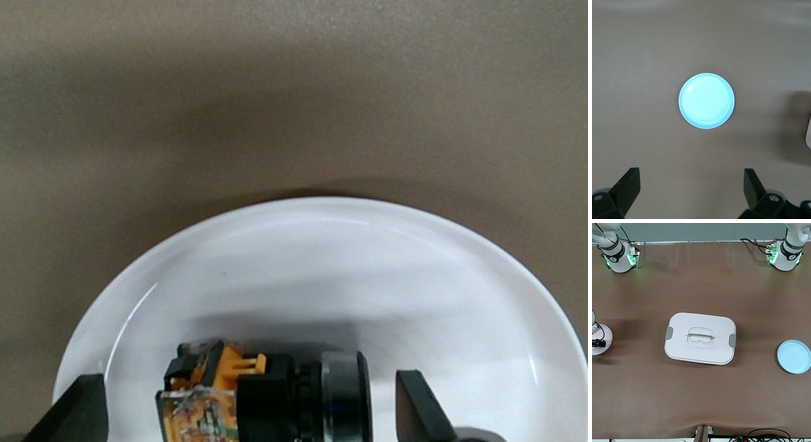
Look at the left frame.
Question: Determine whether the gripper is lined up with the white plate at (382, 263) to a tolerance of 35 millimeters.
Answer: No

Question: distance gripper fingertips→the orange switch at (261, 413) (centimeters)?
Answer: 1.4

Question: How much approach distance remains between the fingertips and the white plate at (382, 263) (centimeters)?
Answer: 0.5

